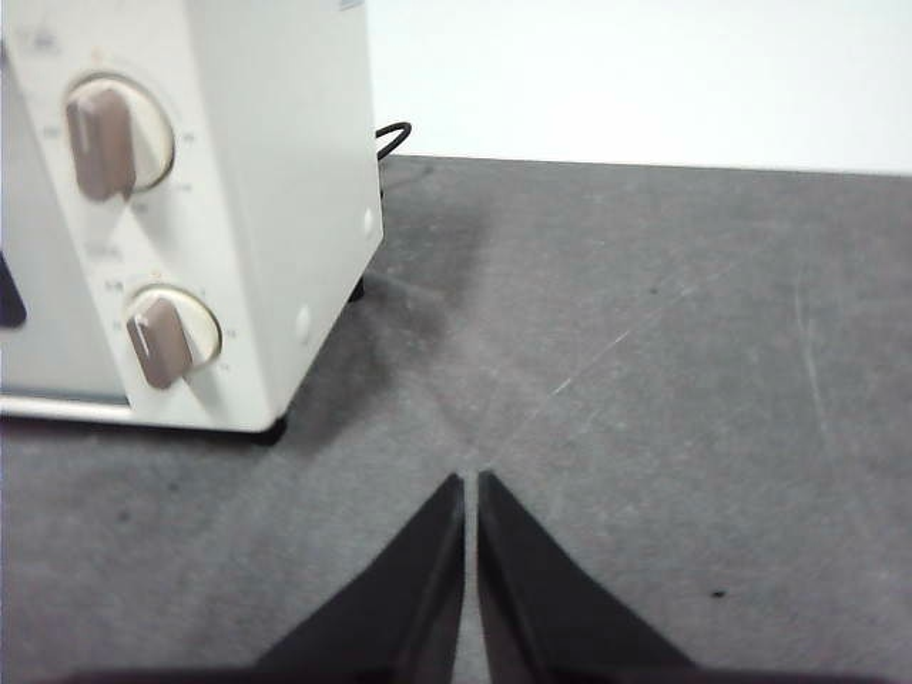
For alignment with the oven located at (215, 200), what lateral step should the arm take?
left by 8.7 cm

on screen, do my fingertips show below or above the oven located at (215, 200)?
below

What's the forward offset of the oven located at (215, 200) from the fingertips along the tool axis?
12.1 cm

